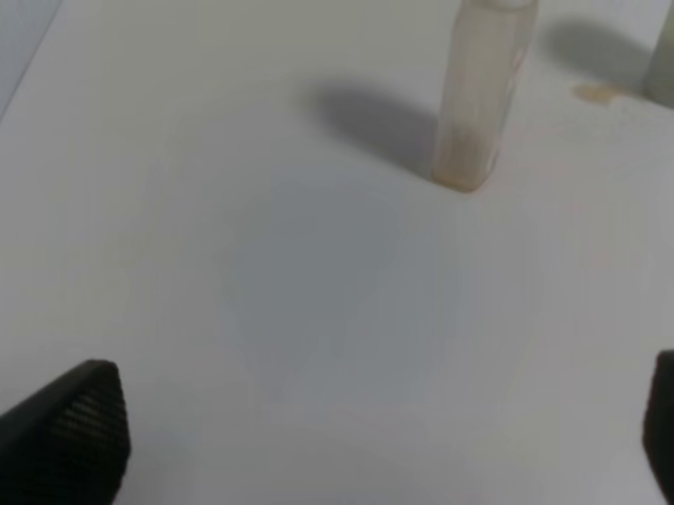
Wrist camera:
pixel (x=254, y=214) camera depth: 16.6 inches
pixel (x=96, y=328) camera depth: 14.4 inches
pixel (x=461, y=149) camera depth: 16.2 inches
